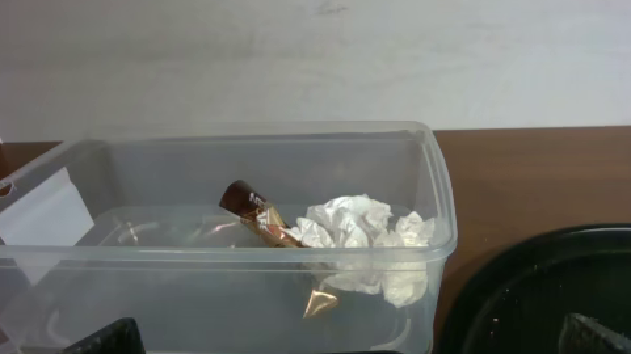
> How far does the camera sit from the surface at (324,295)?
290 mm
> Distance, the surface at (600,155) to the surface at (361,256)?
451 mm
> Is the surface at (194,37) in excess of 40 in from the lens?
no
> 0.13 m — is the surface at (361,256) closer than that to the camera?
no
